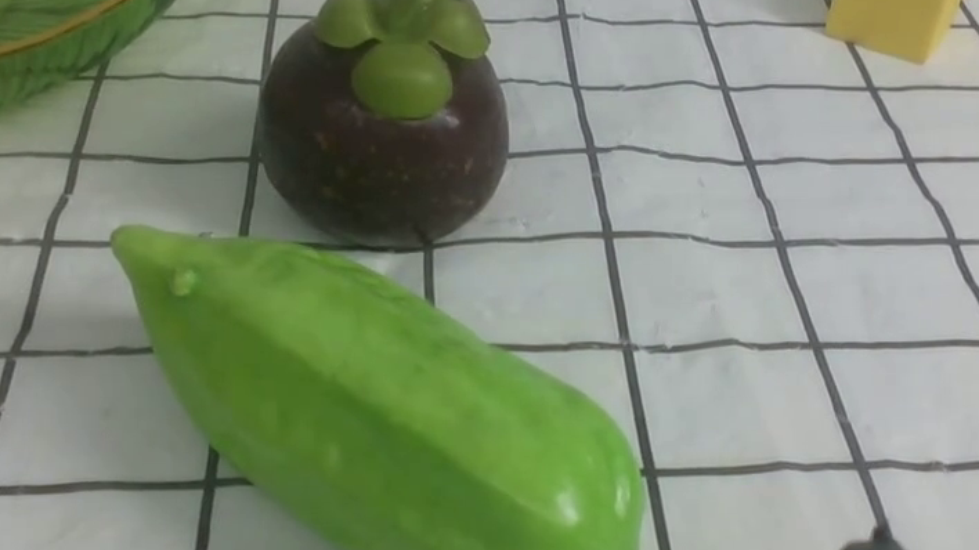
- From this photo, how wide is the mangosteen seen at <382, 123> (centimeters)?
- Just about 6.5 centimeters.
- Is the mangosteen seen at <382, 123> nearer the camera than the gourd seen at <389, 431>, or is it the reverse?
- I'd say the gourd.
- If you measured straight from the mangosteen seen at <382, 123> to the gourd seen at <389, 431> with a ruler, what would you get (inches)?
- Straight line: 4.1 inches.
